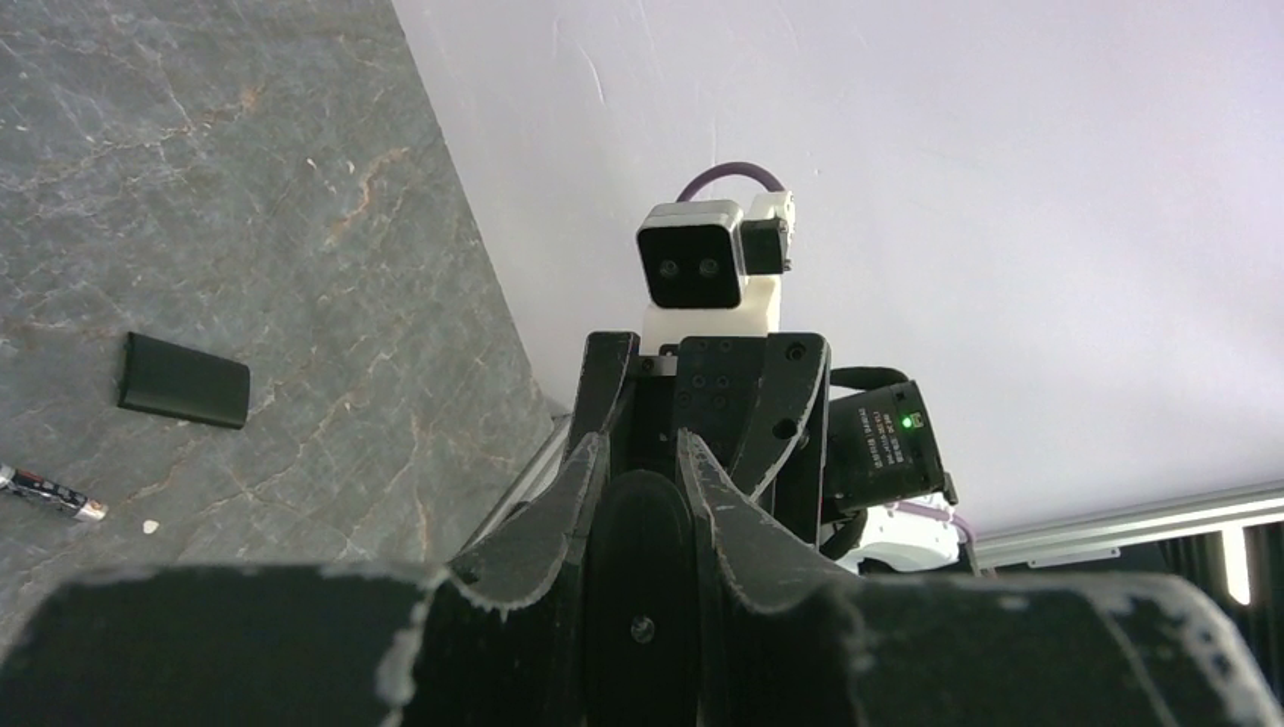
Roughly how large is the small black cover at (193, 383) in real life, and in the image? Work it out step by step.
Real span ≈ 6.3 cm
Endpoints: (124, 369), (248, 394)
Span in the image = sqrt((248 - 124)^2 + (394 - 369)^2) = 126 px
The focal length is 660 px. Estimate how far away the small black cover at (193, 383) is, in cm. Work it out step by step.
Depth = focal length * real span / span in the image = 660 * 6.3 / 126 = 33.0 cm
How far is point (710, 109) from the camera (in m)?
0.699
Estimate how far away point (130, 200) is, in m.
0.342
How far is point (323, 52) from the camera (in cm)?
53.3
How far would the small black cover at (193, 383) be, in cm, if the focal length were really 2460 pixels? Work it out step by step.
Depth = focal length * real span / span in the image = 2460 * 6.3 / 126 = 123.0 cm
